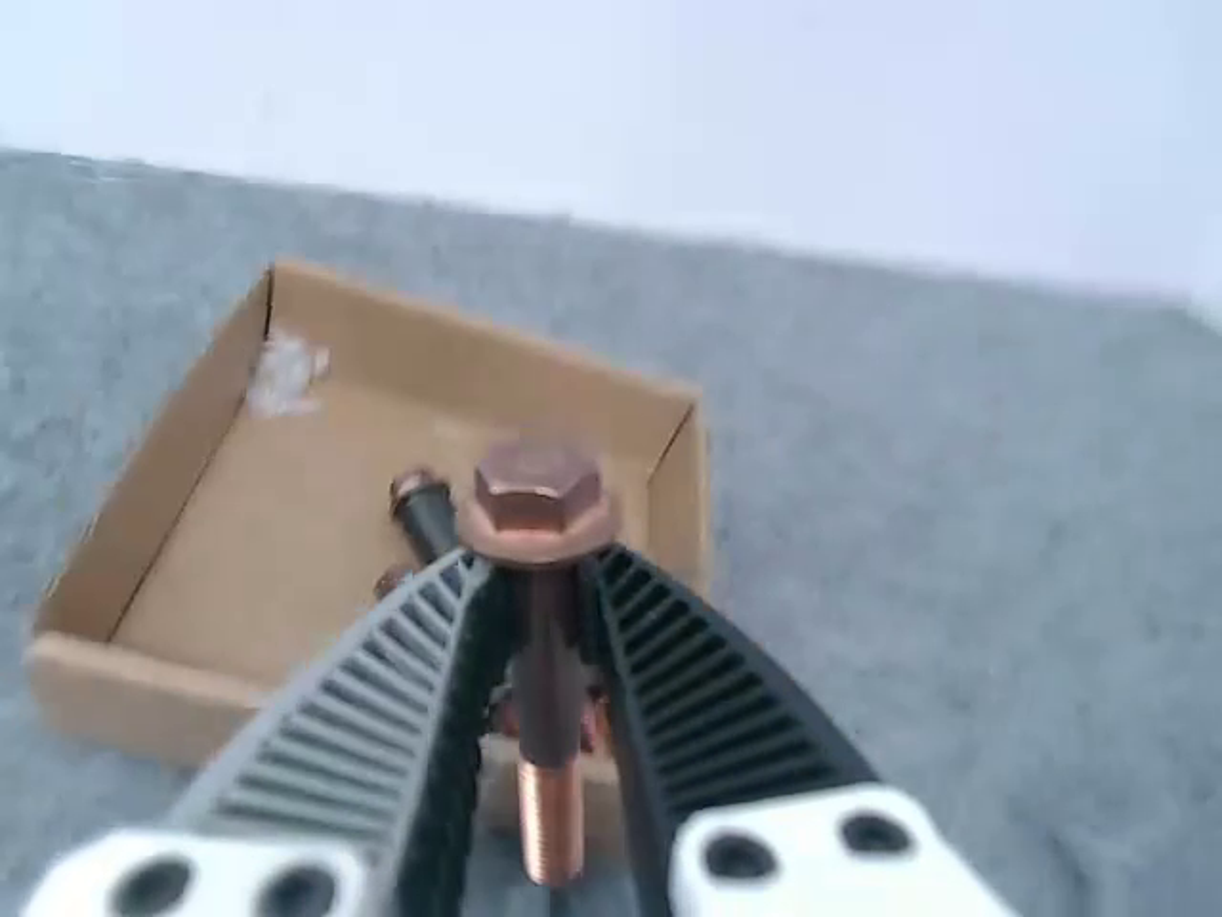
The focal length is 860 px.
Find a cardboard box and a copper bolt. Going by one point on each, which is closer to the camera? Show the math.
Cardboard box: pixel (243, 535), depth: about 26.1 cm
Copper bolt: pixel (541, 511), depth: about 10.6 cm
Depths: 10.6 < 26.1
Closer to the camera: copper bolt
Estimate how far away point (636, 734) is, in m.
0.093
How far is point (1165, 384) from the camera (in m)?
0.579
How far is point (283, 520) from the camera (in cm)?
26.9
